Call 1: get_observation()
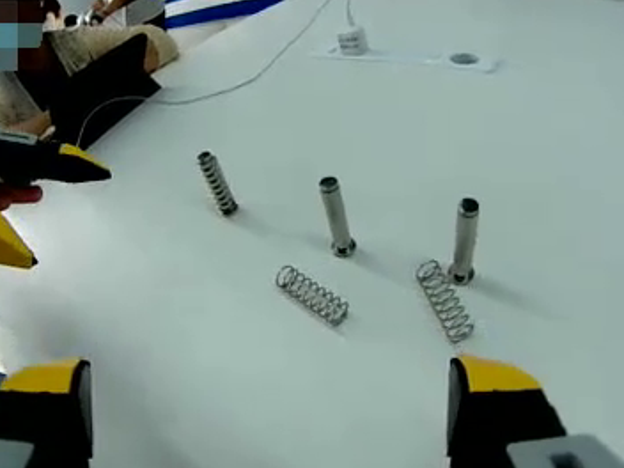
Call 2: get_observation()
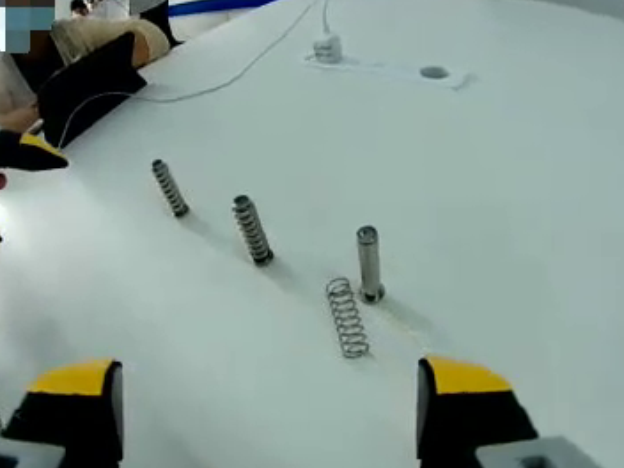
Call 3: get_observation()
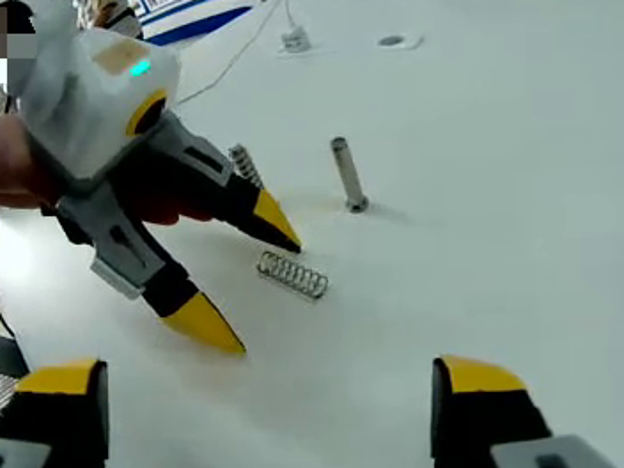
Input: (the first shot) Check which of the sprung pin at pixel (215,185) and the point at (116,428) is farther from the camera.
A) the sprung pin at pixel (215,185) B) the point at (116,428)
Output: A
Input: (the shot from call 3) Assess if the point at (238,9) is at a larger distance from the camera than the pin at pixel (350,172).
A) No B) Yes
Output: B
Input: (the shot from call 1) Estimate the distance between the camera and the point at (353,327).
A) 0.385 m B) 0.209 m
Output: B
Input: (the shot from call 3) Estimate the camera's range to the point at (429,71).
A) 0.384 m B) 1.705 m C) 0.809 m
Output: A
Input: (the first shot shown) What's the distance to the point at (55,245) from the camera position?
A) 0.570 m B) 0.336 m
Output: B
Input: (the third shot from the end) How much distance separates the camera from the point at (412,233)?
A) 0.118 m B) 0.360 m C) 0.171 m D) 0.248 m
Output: D
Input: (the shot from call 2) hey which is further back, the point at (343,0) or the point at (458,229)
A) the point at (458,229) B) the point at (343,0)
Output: B
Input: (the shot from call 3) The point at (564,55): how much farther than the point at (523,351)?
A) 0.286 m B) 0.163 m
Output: B
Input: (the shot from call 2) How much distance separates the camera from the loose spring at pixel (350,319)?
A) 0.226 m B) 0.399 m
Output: A
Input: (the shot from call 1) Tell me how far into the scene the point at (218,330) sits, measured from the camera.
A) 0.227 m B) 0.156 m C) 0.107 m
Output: A
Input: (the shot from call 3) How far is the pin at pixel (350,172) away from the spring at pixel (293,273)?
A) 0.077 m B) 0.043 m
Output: A
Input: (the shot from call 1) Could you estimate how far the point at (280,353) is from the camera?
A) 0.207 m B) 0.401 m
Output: A
